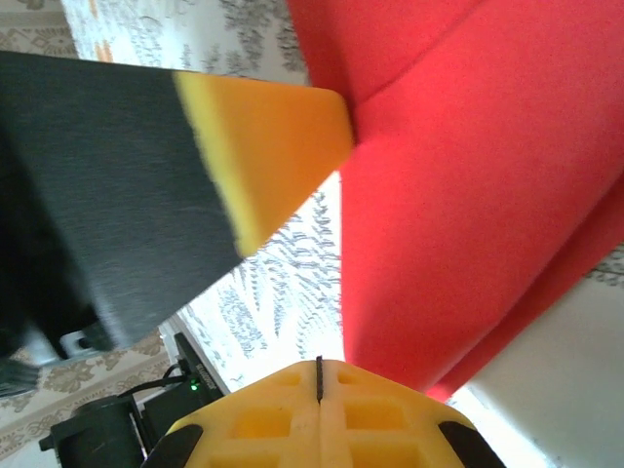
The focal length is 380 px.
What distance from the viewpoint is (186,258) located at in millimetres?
73

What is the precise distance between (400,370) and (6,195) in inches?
3.71

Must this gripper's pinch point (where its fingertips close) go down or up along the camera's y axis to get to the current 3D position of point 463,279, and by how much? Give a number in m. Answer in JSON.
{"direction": "up", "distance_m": 0.026}

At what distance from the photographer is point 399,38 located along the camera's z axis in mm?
74

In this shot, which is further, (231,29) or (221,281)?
(221,281)

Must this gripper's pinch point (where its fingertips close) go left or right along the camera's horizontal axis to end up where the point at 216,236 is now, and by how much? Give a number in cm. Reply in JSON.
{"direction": "left", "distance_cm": 2.0}

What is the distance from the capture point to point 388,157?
0.084 meters

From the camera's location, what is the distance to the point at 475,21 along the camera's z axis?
0.199 ft

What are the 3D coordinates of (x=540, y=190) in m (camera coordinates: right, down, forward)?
(0.036, -0.007, 0.061)

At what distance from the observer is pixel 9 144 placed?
0.203 feet

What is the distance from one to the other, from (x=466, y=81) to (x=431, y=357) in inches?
2.35

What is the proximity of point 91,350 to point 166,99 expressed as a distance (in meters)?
0.058

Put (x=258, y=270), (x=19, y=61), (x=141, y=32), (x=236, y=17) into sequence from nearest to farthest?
(x=19, y=61) < (x=236, y=17) < (x=258, y=270) < (x=141, y=32)

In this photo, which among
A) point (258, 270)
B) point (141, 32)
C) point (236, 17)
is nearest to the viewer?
point (236, 17)

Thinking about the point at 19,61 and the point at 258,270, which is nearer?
the point at 19,61

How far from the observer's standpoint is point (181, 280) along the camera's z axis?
0.074 meters

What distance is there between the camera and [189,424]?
0.063 meters

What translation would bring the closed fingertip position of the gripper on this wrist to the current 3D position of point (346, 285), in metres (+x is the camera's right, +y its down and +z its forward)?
(0.008, -0.021, 0.019)

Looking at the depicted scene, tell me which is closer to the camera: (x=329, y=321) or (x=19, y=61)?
(x=19, y=61)

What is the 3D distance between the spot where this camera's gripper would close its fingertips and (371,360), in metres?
0.020

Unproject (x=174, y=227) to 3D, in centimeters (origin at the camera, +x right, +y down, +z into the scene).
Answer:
(-2.6, -0.1, 7.0)

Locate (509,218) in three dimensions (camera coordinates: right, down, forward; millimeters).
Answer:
(34, -3, 66)

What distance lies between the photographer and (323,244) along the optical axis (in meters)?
0.123

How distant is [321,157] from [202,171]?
0.027m

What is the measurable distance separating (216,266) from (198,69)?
0.392ft

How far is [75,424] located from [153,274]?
1.162 feet

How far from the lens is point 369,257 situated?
0.099 meters
